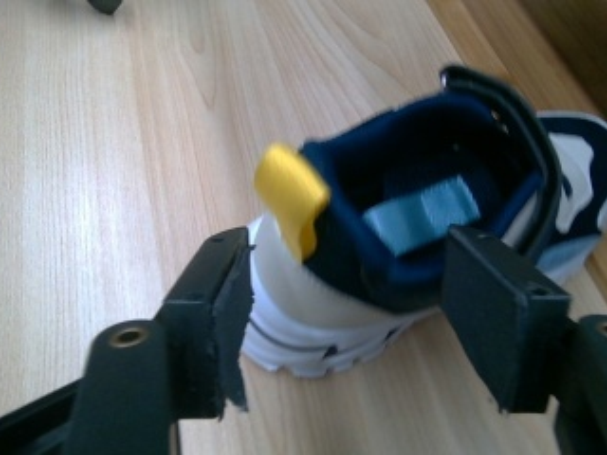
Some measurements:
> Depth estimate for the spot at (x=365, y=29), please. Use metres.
0.301
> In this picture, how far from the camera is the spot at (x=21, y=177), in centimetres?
21.9
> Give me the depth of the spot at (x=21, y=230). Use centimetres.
20.6
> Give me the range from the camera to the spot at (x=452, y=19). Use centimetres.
31.3
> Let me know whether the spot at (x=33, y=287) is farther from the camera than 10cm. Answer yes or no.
yes
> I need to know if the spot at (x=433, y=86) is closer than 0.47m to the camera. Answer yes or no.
yes
